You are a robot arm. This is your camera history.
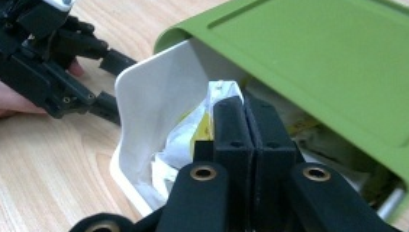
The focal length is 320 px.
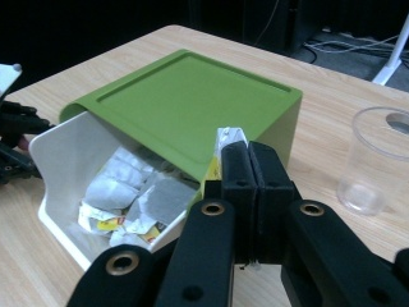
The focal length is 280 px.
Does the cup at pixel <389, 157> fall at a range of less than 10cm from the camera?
Nope.

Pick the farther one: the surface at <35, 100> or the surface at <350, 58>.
The surface at <350, 58>.

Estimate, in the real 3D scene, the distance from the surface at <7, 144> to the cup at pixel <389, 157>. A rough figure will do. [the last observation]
~40cm.

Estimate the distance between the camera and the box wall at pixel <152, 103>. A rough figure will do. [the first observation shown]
~20cm.

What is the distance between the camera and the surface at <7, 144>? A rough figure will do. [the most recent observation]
~34cm.

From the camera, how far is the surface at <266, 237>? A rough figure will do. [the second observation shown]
~8cm.

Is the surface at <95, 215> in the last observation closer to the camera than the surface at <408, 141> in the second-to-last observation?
Nope.

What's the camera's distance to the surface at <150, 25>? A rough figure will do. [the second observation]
~129cm.

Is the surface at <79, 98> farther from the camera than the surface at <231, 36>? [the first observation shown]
Yep.

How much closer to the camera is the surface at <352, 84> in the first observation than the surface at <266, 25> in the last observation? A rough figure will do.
135cm.

